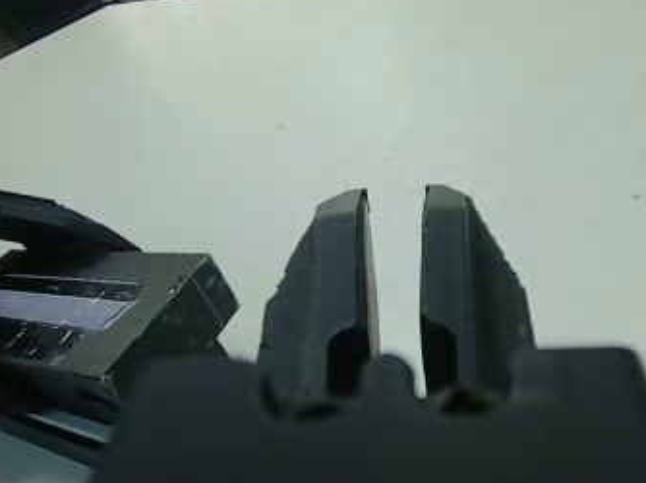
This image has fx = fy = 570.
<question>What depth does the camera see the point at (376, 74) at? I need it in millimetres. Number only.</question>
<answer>413</answer>
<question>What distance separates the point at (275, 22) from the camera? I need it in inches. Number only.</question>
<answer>24.5</answer>
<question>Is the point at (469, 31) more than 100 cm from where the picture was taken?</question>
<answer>nope</answer>
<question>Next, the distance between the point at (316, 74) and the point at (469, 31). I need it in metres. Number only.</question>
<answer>0.123</answer>
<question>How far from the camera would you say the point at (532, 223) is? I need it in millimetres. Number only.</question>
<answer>224</answer>
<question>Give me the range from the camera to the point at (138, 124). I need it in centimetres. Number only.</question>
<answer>47.7</answer>
